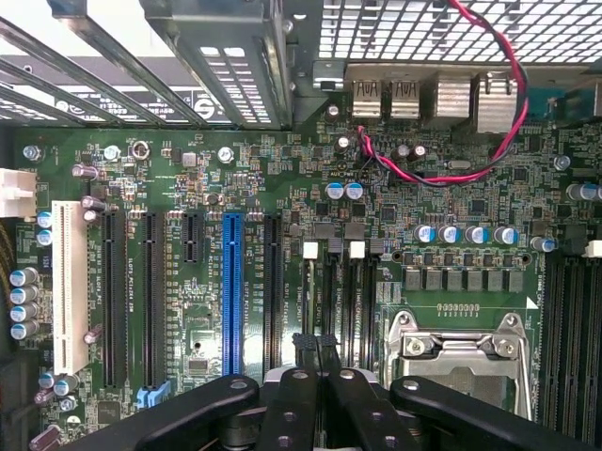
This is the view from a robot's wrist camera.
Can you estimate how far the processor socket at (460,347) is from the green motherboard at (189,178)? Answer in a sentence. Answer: My estimate is 16.2 cm.
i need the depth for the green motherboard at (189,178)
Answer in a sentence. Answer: The camera is 19.0 cm from the green motherboard at (189,178).
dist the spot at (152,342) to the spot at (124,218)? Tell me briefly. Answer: Approximately 6.6 cm.
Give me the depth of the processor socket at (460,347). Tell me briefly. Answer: 18.6 cm, roughly.
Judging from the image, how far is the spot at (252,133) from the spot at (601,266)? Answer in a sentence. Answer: My estimate is 18.9 cm.
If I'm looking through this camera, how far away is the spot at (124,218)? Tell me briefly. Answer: Depth: 19.1 cm.
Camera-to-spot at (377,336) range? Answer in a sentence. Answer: I'd estimate 19.1 cm.
